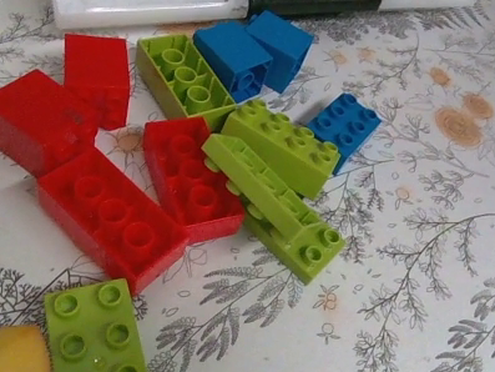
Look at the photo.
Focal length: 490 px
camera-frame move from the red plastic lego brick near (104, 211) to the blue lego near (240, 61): 2.1 inches to the right, 3.2 inches up and 2.8 inches forward
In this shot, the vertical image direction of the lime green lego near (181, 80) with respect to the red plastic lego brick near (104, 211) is up.
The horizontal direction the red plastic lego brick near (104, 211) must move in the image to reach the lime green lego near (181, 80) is right.
